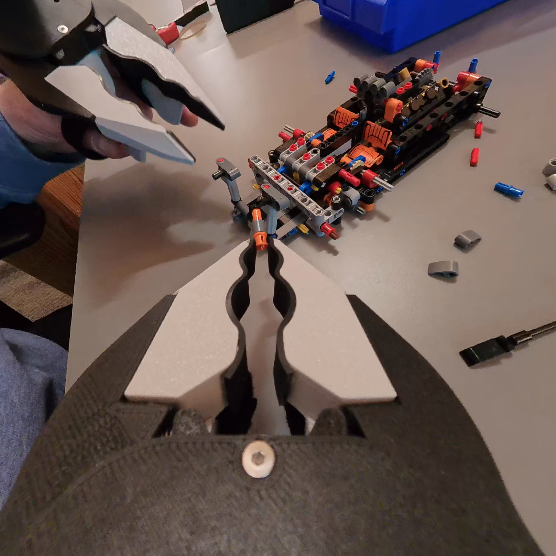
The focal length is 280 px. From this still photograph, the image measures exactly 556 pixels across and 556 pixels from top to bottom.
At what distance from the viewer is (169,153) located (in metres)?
0.183

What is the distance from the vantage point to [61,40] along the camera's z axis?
0.166m

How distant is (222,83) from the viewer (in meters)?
0.375

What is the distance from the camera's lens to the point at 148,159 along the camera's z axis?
0.317 metres

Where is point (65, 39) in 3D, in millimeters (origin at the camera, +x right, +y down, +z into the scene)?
(-141, -157, 168)

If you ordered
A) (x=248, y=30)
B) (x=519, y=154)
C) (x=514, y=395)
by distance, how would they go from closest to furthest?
(x=514, y=395) → (x=519, y=154) → (x=248, y=30)

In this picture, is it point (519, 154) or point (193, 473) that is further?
point (519, 154)

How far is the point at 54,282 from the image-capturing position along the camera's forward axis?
574mm

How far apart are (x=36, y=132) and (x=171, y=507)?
1.016 feet

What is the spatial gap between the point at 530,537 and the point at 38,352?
312 mm

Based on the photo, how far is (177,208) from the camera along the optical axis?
26.1 centimetres

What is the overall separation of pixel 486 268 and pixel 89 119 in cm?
26.3

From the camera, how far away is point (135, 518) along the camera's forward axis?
43mm

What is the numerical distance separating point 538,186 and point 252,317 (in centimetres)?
20.9

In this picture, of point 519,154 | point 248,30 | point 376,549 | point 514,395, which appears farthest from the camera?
point 248,30

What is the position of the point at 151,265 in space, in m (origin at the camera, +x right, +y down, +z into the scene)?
(-0.111, -0.011, 0.232)

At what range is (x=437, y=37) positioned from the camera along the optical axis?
1.008ft

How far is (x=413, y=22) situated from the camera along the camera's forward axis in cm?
28.7

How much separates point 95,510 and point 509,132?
1.015 ft

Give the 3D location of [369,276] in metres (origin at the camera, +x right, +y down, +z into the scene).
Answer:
(0.059, -0.002, 0.186)

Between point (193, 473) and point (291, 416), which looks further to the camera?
point (291, 416)

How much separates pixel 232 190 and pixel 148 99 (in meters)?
0.113

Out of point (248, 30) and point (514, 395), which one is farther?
point (248, 30)
